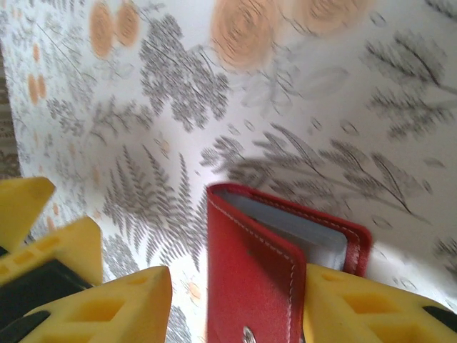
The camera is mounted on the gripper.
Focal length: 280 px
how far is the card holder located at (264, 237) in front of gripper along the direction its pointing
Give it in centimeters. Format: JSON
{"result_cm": 0.8}

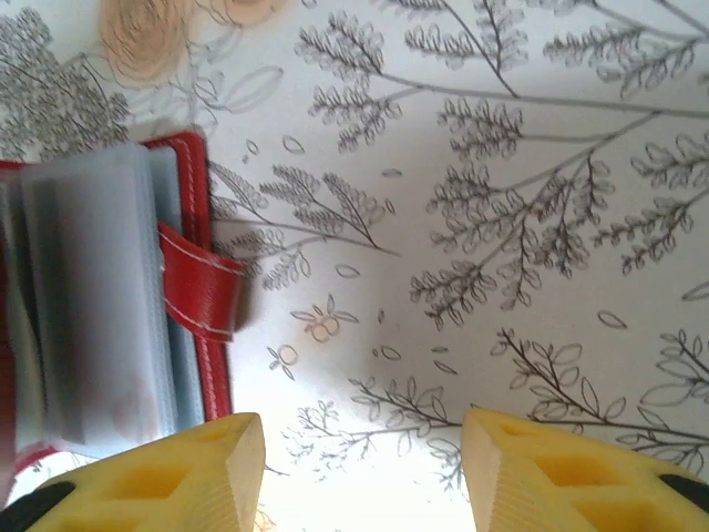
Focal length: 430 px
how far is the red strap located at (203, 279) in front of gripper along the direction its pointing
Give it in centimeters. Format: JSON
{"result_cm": 3.0}

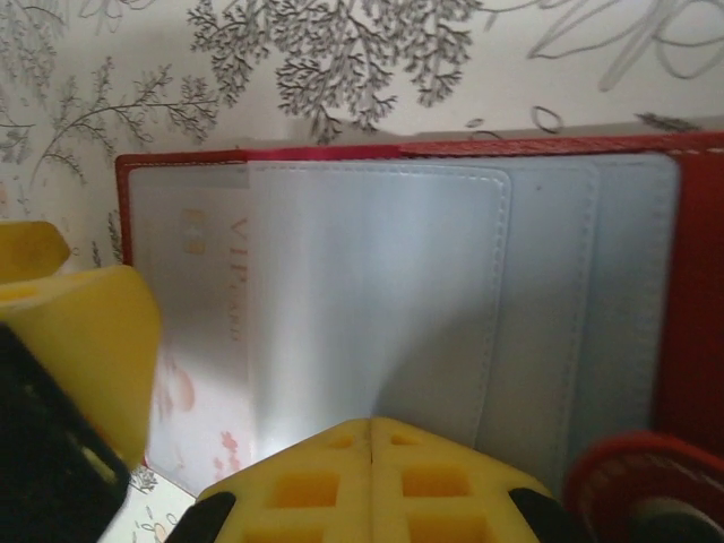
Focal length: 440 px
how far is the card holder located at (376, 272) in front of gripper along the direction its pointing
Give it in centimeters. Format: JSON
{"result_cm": 1.2}

